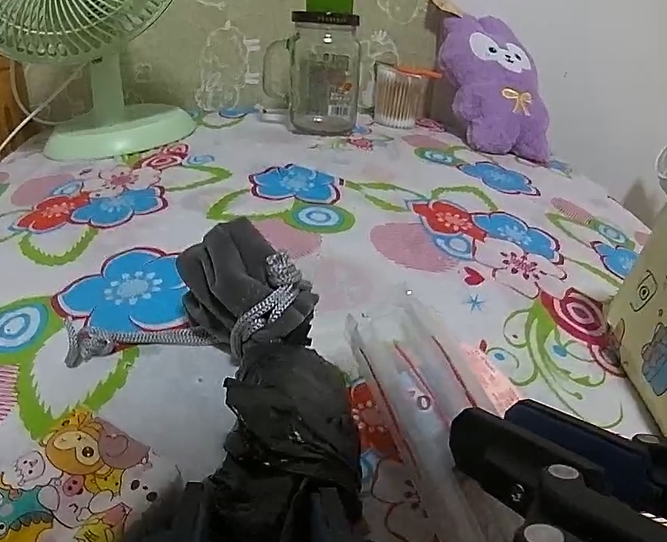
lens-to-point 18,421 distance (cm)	15
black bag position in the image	282,447
